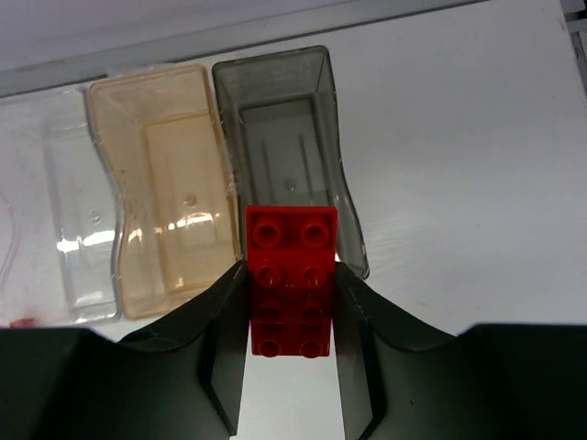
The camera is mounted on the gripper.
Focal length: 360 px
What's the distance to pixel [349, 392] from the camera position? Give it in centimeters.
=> That's 9.5cm.
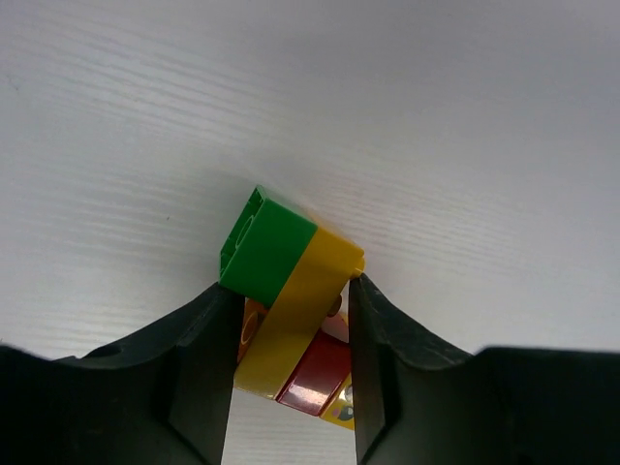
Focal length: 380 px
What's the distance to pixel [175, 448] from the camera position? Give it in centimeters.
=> That's 7.6cm.
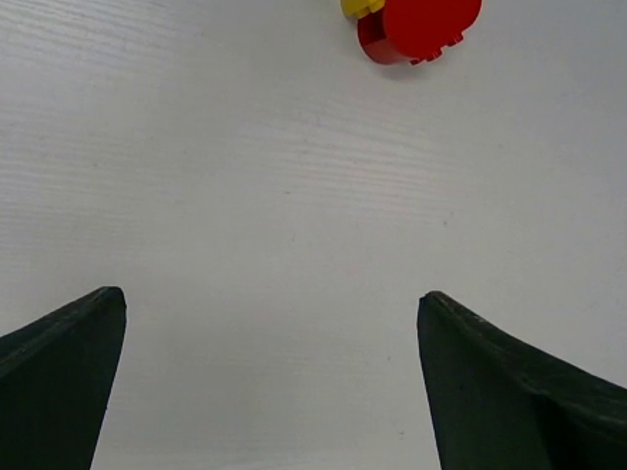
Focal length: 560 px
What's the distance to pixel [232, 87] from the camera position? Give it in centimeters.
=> That's 29.1cm.
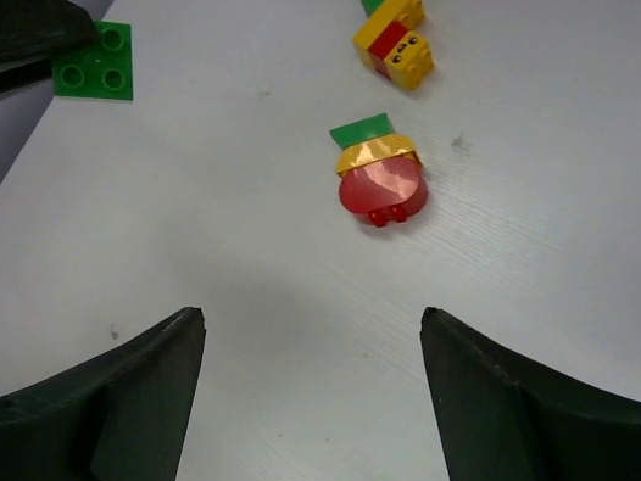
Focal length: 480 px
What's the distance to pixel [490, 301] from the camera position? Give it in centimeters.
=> That's 33.6cm.
